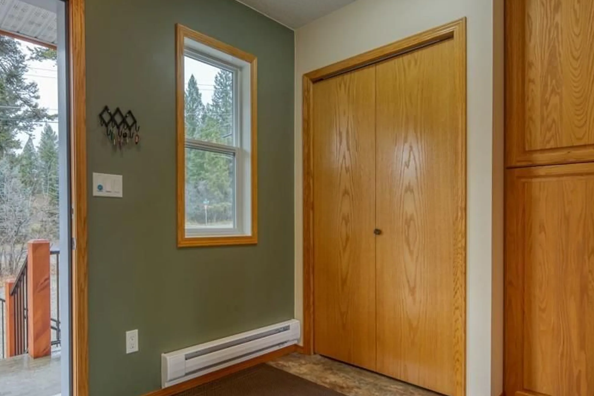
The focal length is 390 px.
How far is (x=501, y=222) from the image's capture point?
2.42 m

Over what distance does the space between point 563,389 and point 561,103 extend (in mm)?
1419

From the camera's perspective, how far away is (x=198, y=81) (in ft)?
8.29

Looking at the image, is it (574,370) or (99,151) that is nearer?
(99,151)

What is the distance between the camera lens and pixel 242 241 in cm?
255

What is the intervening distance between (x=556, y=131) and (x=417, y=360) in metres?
1.41

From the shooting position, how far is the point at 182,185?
7.05ft

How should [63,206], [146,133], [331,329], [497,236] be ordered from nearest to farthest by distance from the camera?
1. [63,206]
2. [146,133]
3. [497,236]
4. [331,329]

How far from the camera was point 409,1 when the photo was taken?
257cm

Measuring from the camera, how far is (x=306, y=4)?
2.74 meters

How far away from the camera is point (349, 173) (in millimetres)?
2809

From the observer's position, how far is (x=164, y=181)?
205 cm

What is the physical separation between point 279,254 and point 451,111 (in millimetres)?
1370

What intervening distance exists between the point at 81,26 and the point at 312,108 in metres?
1.73

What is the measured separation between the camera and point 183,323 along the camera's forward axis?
2.13 m

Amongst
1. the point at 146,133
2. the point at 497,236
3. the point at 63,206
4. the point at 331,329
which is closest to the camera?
the point at 63,206

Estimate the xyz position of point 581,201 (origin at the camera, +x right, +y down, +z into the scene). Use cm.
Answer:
(128, 3, 231)

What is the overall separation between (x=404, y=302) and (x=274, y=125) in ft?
4.74

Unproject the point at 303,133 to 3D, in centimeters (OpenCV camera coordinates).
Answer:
(-2, -47, 298)

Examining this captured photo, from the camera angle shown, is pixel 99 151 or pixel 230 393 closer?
pixel 99 151

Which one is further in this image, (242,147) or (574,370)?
(242,147)

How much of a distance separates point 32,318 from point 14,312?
8.0 inches

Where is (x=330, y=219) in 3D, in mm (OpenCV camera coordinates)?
(175, 160, 2894)
